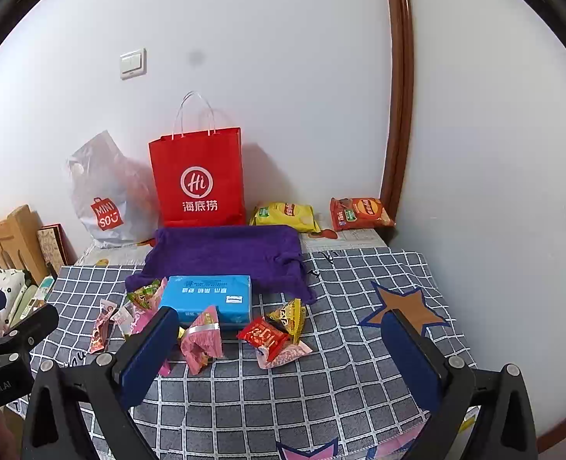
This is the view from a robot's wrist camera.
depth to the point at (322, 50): 536 mm
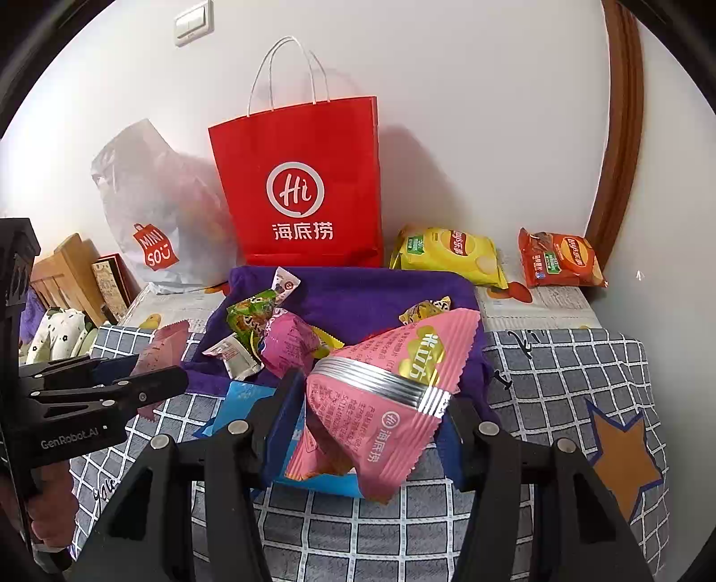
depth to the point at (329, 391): 93 mm
